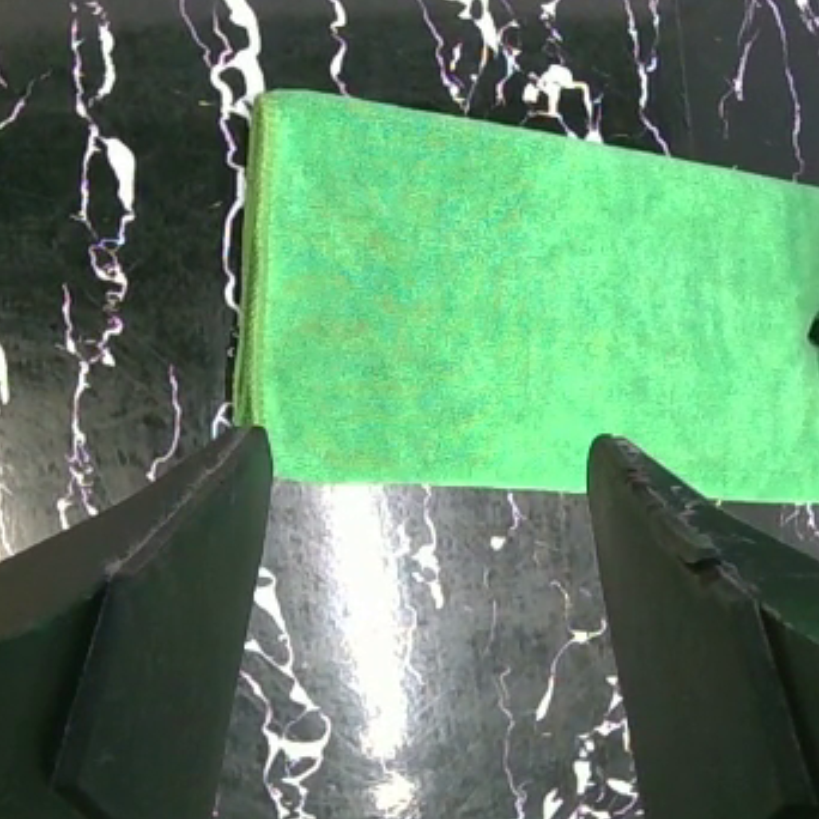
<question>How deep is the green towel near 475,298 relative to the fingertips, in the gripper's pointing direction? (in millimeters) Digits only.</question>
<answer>172</answer>
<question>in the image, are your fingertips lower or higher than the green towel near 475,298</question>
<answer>lower</answer>
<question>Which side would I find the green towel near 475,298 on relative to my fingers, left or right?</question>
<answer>right</answer>
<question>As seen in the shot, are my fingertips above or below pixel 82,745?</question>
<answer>above</answer>
